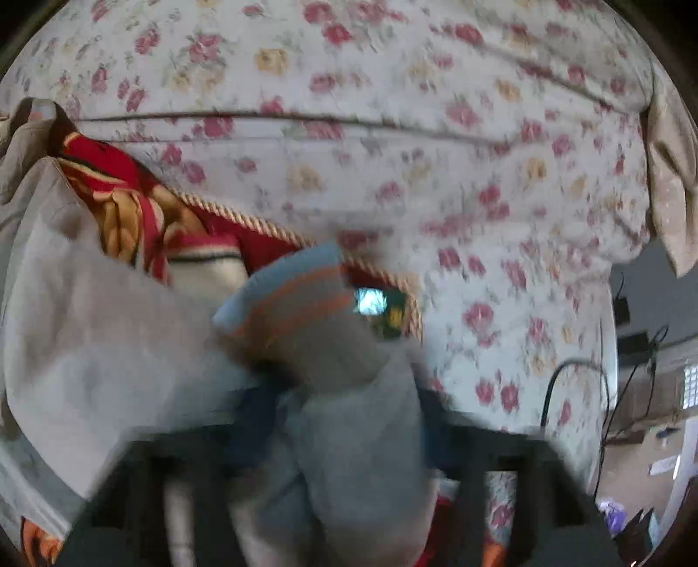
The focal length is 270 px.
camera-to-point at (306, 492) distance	8 cm
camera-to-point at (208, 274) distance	15 cm
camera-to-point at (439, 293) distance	20 cm
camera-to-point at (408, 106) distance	15 cm
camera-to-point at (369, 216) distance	20 cm
